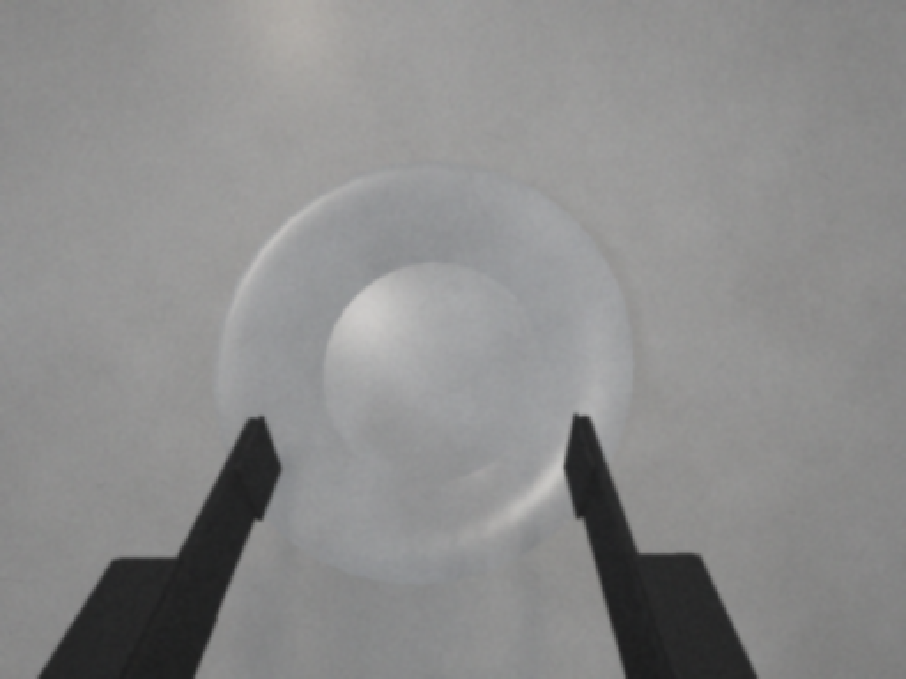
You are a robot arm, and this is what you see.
* **fingertip-to-spot at x=27, y=29 distance:** 178 millimeters
* **measured fingertip distance to the spot at x=797, y=55:** 242 millimeters
* **end effector approach distance the spot at x=629, y=91:** 123 millimeters
* **the spot at x=629, y=91 sideways correction:** 83 millimeters right
